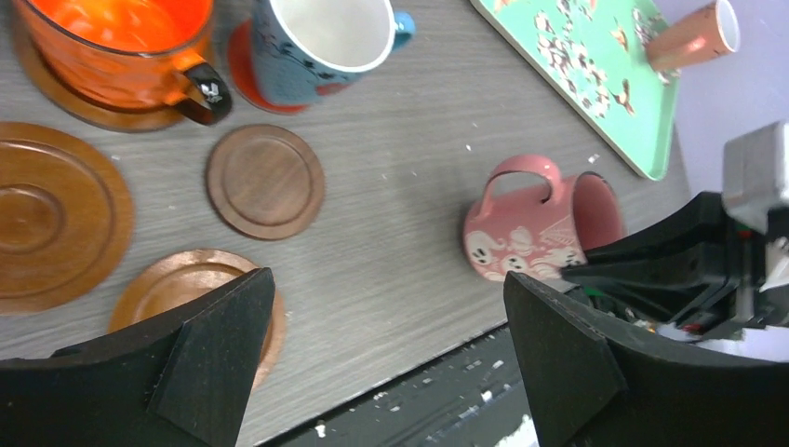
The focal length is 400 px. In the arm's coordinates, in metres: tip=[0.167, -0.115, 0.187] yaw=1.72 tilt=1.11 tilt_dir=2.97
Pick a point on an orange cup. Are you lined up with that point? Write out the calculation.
Orange cup: at (146, 53)
Where the gripper would land if lowered straight down: (261, 278)
Error right in the image ≈ -0.084 m
Error up in the image ≈ 0.106 m
Image right, in the arm's axes = (cos(yaw), sin(yaw)) = (cos(1.72), sin(1.72)) = (-0.149, 0.989)
Image up, in the arm's axes = (-sin(yaw), cos(yaw)) = (-0.989, -0.149)
Move = error right * image right + error up * image up = -0.084 * (-0.149, 0.989) + 0.106 * (-0.989, -0.149) = (-0.092, -0.099) m
Goal = tip + move = (0.167, -0.115) + (-0.092, -0.099) = (0.075, -0.214) m
Length of the move = sqrt((-0.092)^2 + (-0.099)^2) = 0.135 m
Lined up (within 0.02 m)? 0.135 >= 0.02, so no
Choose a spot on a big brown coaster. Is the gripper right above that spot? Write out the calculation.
Big brown coaster: at (67, 207)
Where the gripper would land if lowered straight down: (261, 278)
Error right in the image ≈ -0.118 m
Error up in the image ≈ 0.041 m
Image right, in the arm's axes = (cos(yaw), sin(yaw)) = (cos(1.72), sin(1.72)) = (-0.149, 0.989)
Image up, in the arm's axes = (-sin(yaw), cos(yaw)) = (-0.989, -0.149)
Move = error right * image right + error up * image up = -0.118 * (-0.149, 0.989) + 0.041 * (-0.989, -0.149) = (-0.023, -0.123) m
Goal = tip + move = (0.167, -0.115) + (-0.023, -0.123) = (0.144, -0.238) m
Length of the move = sqrt((-0.023)^2 + (-0.123)^2) = 0.125 m
Lined up (within 0.02 m)? 0.125 >= 0.02, so no
